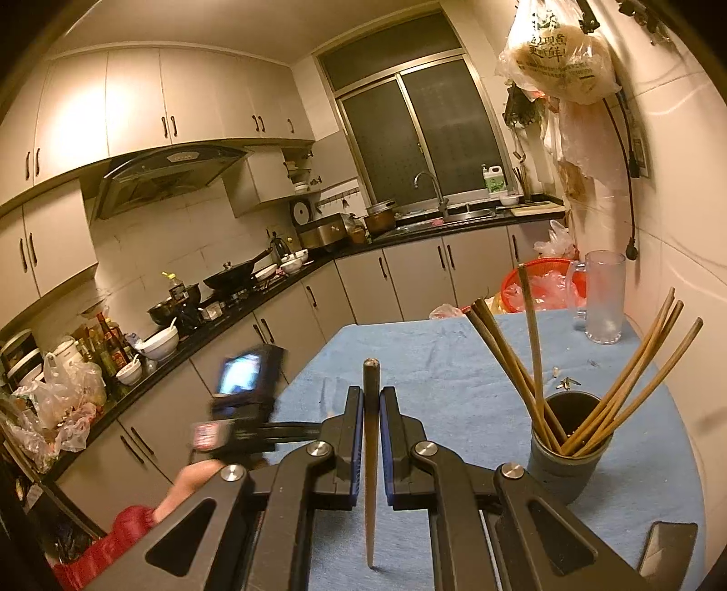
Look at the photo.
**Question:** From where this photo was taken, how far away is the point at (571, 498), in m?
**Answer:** Approximately 0.179 metres

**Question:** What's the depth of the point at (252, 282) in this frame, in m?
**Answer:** Approximately 1.502 metres

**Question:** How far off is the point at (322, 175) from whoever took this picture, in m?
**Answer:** Approximately 2.065 metres

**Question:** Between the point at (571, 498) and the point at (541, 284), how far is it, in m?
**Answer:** Approximately 0.613 metres

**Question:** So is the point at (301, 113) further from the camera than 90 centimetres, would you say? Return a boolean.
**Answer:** True

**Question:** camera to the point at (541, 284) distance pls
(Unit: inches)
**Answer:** Approximately 25.7 inches

